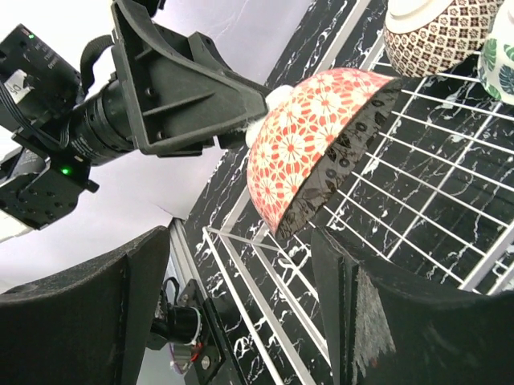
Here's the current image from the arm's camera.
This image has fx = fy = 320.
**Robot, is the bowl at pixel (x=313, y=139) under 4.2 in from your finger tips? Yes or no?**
yes

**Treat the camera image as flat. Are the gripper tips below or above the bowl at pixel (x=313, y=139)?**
below

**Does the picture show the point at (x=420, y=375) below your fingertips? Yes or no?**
yes

